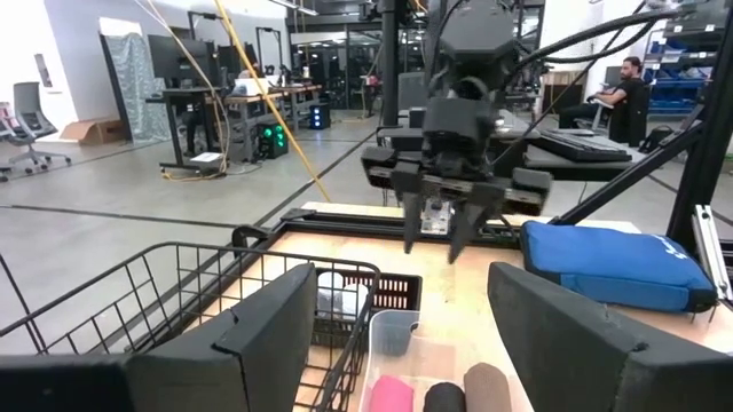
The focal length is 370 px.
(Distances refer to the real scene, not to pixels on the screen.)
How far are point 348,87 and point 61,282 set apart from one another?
14.229 ft

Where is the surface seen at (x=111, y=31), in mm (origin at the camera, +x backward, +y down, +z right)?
(-4735, -2310, -3332)

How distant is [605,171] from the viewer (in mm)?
1059

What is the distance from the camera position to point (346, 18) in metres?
5.224

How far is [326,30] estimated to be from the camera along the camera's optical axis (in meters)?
5.342

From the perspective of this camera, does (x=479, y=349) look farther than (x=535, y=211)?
Yes

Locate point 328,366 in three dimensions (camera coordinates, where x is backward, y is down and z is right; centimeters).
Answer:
(-42.1, 17.9, -4.7)

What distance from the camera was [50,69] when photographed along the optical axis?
455.6 cm

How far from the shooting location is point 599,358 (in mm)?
63

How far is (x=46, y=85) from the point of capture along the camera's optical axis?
15.065ft

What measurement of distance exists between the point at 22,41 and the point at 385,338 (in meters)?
6.020

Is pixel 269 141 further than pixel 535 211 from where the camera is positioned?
Yes

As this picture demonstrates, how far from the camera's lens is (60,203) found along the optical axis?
333.8cm

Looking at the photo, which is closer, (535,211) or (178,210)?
(535,211)

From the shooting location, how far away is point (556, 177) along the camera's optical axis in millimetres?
1110

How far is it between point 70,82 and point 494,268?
20.484 feet

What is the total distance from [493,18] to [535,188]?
6.05 inches
